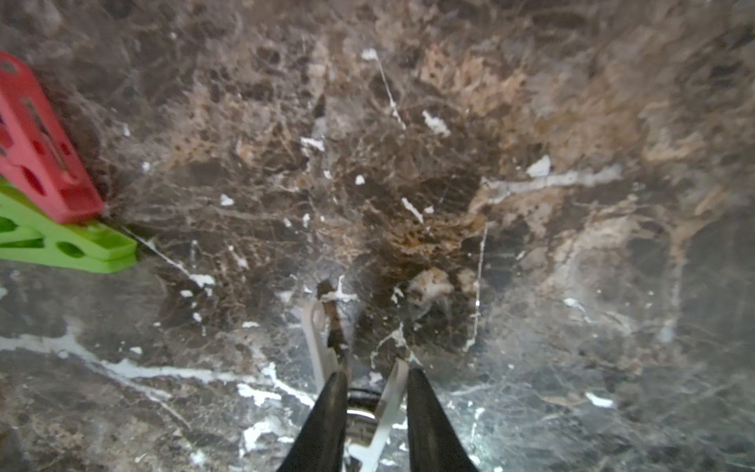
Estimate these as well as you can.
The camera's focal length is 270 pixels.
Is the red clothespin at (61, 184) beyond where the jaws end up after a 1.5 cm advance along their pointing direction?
Yes
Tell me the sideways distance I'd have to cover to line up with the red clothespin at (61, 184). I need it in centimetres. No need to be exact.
left 11
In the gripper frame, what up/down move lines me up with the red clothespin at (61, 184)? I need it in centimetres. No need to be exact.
up 6
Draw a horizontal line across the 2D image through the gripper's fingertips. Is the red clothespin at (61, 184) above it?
Yes
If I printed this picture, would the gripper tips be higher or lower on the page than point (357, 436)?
Higher
